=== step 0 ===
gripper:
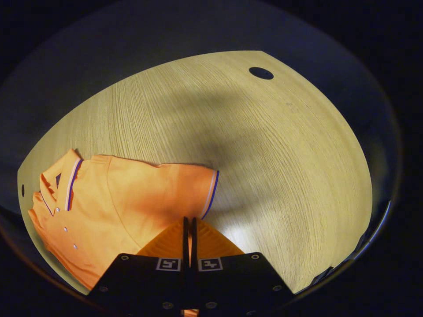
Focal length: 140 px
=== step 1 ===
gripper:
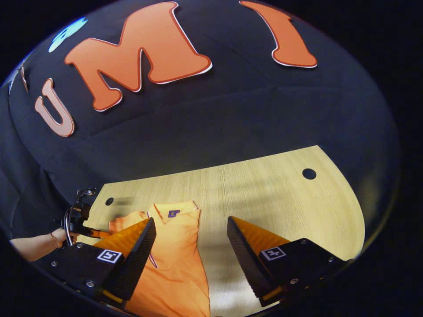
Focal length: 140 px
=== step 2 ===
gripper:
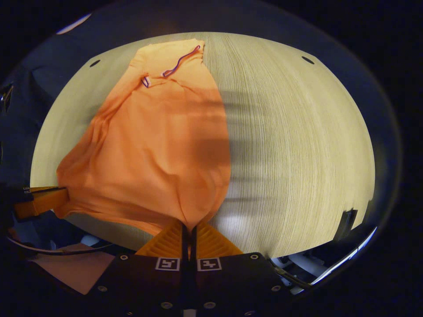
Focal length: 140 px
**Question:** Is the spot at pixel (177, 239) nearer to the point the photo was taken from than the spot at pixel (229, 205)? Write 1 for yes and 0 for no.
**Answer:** 1

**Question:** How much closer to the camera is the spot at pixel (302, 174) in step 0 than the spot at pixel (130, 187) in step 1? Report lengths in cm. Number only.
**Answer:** 37.8

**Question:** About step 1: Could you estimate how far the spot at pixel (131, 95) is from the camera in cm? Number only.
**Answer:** 29.0

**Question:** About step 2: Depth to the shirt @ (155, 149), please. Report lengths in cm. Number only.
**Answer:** 18.2

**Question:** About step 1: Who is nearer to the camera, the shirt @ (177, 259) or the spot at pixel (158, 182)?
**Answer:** shirt @ (177, 259)

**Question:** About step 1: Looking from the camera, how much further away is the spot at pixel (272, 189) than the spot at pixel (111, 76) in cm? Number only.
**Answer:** 16.7

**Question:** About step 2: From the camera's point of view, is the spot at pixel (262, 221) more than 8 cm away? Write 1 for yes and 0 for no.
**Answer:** 1

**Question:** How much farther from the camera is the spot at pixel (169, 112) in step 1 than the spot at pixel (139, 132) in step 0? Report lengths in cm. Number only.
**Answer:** 15.1

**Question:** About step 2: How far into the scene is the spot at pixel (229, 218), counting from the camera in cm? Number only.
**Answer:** 17.3

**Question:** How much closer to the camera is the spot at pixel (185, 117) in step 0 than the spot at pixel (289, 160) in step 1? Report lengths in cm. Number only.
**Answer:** 25.1

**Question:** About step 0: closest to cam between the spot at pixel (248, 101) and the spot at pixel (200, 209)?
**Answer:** spot at pixel (200, 209)

